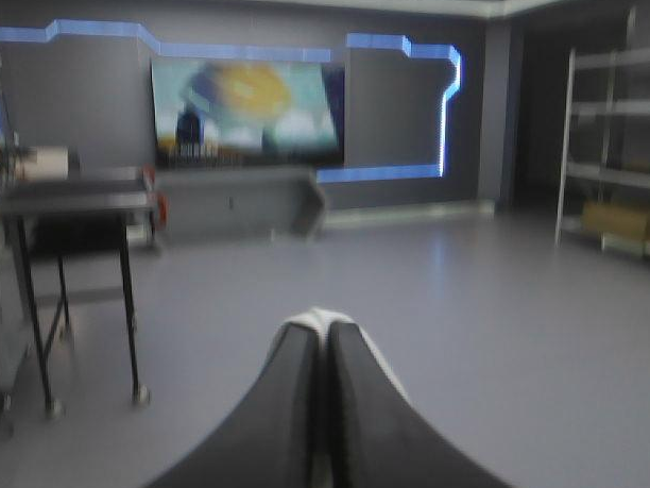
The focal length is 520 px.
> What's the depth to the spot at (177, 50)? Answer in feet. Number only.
11.6
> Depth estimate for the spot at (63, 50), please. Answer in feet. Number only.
11.0
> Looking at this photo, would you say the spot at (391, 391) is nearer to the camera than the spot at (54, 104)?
yes
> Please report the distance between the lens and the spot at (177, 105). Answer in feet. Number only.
11.7
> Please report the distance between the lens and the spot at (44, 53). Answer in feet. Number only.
10.9
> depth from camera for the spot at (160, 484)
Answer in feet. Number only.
0.2
